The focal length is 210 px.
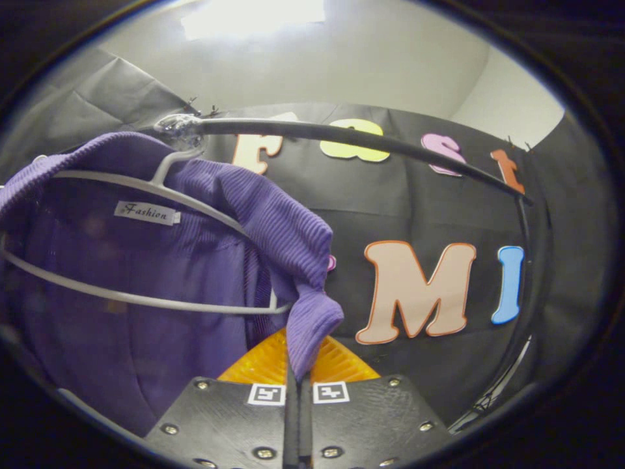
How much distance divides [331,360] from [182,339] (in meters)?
0.130

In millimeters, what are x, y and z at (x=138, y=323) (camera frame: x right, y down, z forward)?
(-137, 80, 107)

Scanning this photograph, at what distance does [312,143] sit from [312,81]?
47.2 centimetres

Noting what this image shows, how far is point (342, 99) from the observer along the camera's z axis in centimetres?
79.1

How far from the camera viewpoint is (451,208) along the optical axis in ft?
1.721

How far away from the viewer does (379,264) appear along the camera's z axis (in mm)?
475

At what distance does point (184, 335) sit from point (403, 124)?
93.5cm

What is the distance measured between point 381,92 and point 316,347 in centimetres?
112.6

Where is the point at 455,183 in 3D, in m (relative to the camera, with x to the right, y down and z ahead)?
(0.479, -0.194, 0.559)

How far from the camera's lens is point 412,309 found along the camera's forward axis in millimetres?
446

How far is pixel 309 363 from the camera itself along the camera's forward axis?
84mm

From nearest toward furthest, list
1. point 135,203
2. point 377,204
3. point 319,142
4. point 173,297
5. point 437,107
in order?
point 135,203, point 173,297, point 377,204, point 319,142, point 437,107

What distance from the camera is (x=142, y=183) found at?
11.1 centimetres

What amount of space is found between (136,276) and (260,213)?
0.392ft

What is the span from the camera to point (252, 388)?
0.058m

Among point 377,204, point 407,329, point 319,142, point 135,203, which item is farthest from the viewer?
point 319,142

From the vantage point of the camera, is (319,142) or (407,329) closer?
(407,329)

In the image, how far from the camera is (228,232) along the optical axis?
174mm

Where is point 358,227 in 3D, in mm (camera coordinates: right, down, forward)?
(116, -20, 516)

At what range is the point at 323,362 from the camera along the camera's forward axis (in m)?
0.089

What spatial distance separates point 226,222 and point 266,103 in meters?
0.944

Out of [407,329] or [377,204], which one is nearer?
[407,329]

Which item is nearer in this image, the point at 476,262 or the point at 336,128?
the point at 336,128
